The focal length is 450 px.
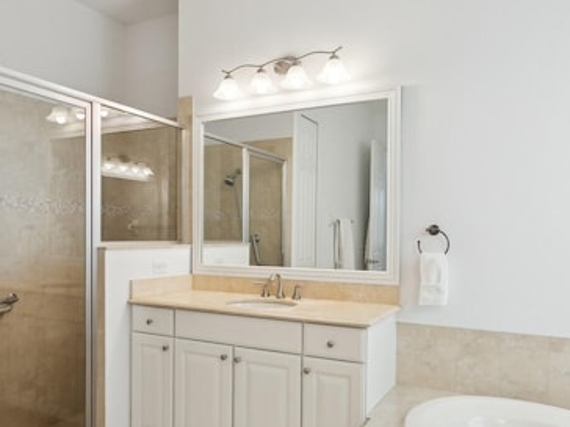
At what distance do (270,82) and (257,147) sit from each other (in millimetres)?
383

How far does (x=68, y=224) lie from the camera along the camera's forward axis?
7.74 ft

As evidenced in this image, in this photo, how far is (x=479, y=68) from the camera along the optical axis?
86.6 inches

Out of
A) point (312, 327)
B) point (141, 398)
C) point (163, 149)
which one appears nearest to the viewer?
point (312, 327)

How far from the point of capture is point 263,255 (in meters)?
2.69

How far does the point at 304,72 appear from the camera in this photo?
2602mm

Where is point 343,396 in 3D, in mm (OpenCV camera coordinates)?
(251, 787, 1886)

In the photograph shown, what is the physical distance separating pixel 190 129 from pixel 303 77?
837 millimetres

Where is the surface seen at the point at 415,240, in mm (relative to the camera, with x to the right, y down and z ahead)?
(657, 139, 2279)

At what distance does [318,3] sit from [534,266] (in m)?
1.78

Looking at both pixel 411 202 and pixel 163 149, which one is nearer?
pixel 411 202

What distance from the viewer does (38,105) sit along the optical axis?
2.27 m

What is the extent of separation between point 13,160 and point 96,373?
1.16m

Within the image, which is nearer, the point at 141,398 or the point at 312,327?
the point at 312,327

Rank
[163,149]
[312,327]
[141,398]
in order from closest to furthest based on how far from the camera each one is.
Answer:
[312,327]
[141,398]
[163,149]

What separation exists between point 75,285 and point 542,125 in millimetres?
2406

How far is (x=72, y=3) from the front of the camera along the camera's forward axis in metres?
3.28

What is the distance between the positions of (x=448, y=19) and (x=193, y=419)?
7.70 feet

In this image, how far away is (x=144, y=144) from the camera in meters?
2.79

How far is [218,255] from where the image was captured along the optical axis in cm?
285

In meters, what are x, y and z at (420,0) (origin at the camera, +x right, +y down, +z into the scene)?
(0.67, -1.05, 2.35)

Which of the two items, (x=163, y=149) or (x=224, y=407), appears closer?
(x=224, y=407)

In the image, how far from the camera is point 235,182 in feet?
9.24
